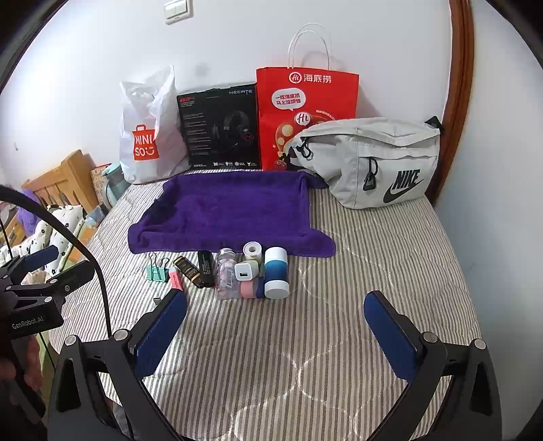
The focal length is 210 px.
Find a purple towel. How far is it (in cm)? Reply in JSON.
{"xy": [230, 210], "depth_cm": 43.3}
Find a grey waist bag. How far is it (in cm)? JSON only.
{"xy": [369, 159], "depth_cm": 34.9}
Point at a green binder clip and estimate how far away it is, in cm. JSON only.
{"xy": [156, 273], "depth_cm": 32.8}
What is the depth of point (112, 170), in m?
0.519
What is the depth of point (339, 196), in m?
0.429
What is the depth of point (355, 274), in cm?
32.3
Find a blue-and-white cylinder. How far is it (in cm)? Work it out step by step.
Pixel: (276, 271)
Edge pixels: (263, 273), (288, 272)
Size in pixels = sqrt((288 - 263)^2 + (273 - 272)^2) = 25 px
Physical size: about 3.6 cm
Distance from the camera = focal length * physical size / size in pixels = 210 * 3.6 / 25 = 30.2 cm
